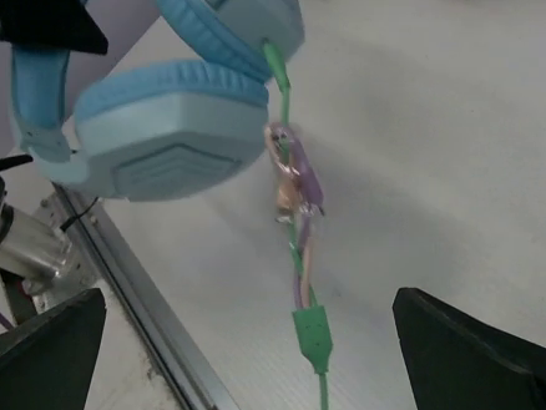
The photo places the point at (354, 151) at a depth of forty-four centimetres.
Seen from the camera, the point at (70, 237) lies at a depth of fifty-eight centimetres.
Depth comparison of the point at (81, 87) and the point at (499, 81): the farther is the point at (81, 87).
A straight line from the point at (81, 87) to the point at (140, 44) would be twelve centimetres long.
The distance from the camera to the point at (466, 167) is thirty-seven centimetres.
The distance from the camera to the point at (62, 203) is sixty-three centimetres.
